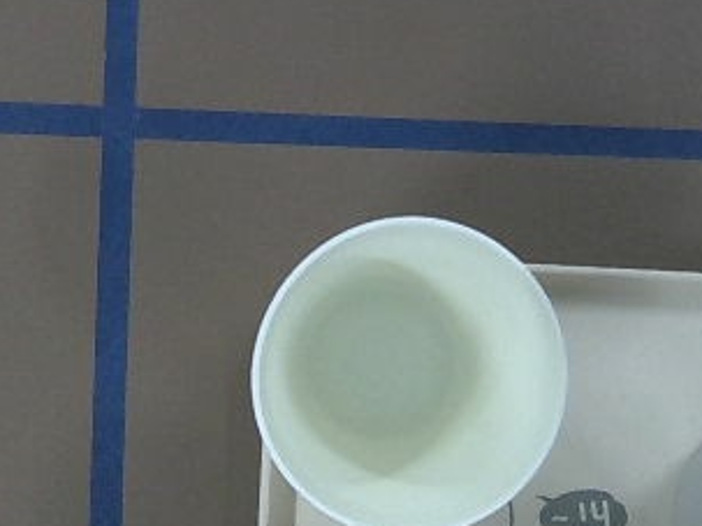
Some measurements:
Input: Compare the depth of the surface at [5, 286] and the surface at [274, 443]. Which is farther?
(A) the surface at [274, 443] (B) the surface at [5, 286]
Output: B
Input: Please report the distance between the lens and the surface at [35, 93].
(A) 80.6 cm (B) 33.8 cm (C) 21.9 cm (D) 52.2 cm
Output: B
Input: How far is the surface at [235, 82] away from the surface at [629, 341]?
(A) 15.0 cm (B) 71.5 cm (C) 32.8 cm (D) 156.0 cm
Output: A
